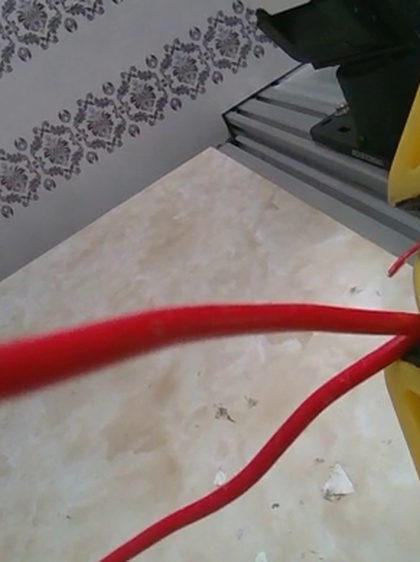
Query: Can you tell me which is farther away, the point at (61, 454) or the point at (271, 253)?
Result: The point at (271, 253), by depth.
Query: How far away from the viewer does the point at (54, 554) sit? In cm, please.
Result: 27.1 cm or so.
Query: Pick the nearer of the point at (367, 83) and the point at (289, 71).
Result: The point at (367, 83), it seems.
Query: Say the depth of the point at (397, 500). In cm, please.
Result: That's 21.0 cm.
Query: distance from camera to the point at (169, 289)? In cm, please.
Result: 42.0 cm or so.
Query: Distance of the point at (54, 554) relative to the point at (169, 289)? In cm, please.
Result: Just about 20.0 cm.
